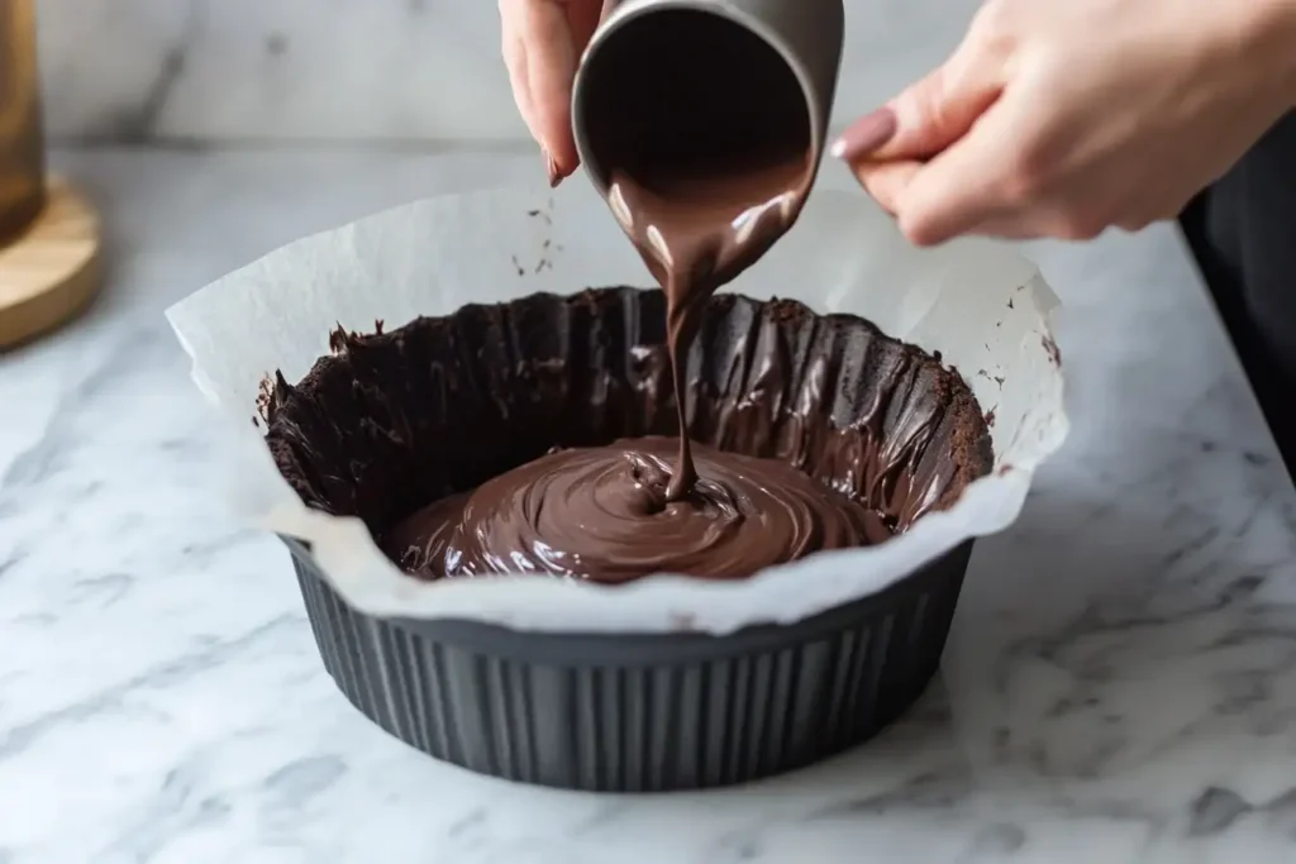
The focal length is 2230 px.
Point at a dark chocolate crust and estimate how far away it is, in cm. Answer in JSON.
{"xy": [616, 391], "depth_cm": 74.0}
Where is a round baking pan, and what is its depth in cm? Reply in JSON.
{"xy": [637, 688], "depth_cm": 57.4}
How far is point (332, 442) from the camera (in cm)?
68.1
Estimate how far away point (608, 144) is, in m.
0.623
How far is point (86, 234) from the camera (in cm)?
82.3
